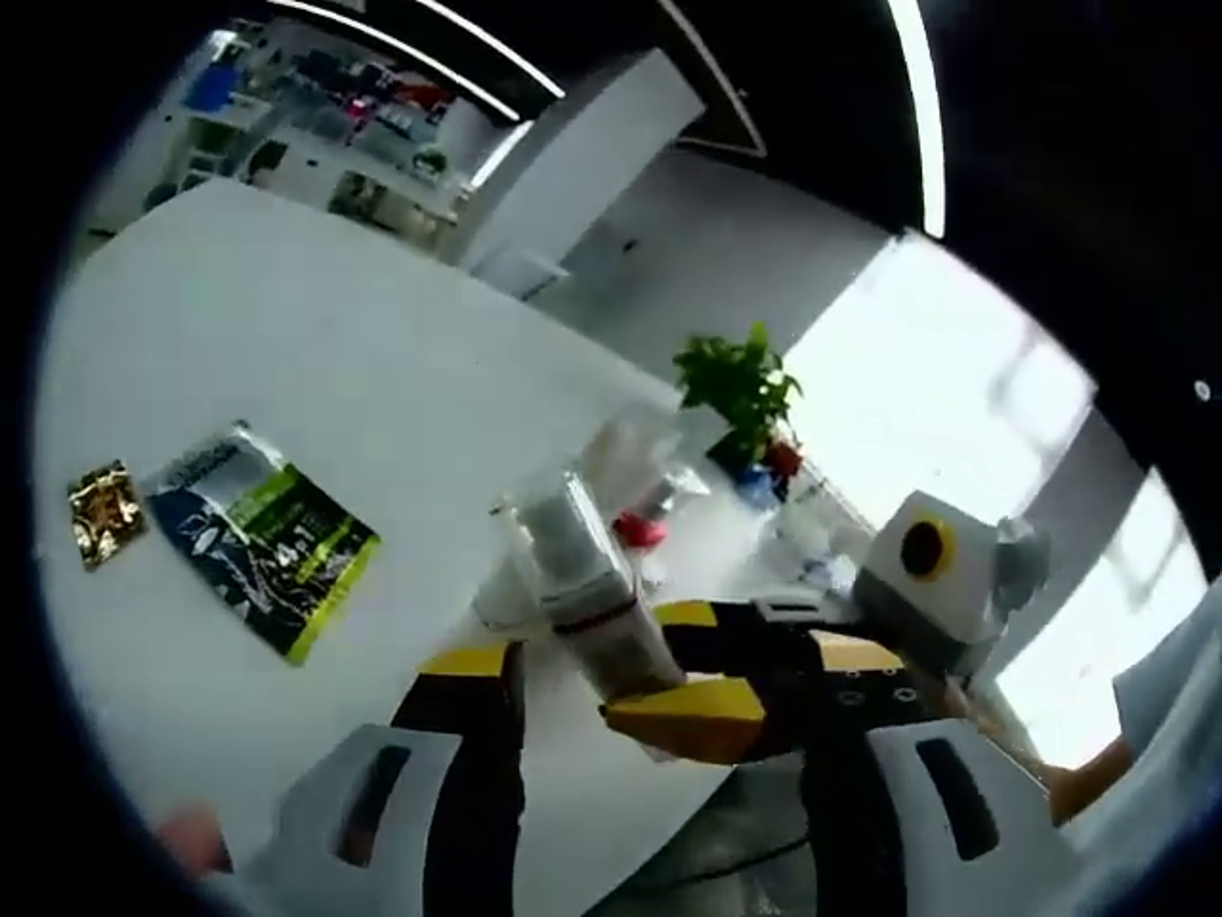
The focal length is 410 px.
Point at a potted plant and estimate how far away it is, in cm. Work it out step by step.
Location: (739, 381)
Edge pixels: (711, 336), (769, 448)
Size in pixels = sqrt((769 - 711)^2 + (448 - 336)^2) = 126 px
Real size: about 34.2 cm
Depth = focal length * real size / size in pixels = 410 * 34.2 / 126 = 111.3 cm
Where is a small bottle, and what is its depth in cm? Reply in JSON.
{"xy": [575, 568], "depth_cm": 10.4}
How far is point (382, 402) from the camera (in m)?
0.34
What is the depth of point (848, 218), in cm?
229.1
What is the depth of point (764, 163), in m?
2.57
